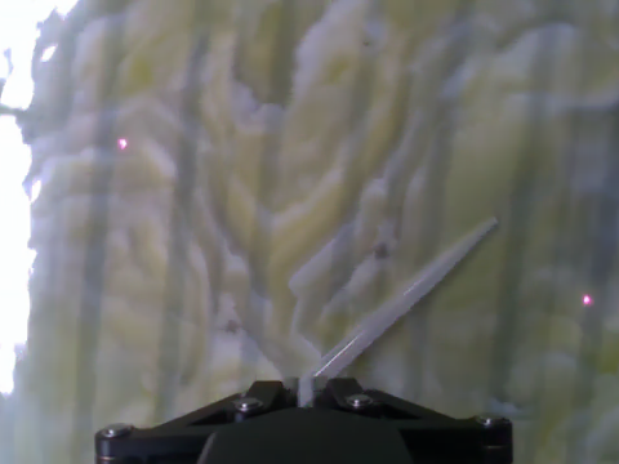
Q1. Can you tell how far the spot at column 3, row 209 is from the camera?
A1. Looks like 11.2in.

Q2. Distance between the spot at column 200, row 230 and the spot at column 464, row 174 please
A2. My estimate is 5.0in.

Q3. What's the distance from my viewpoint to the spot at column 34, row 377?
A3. Somewhere near 11.5in.

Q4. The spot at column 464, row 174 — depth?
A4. 10.7in.

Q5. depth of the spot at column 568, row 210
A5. I'd say 10.7in.

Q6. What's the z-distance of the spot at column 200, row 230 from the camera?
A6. About 11.0in from the camera.

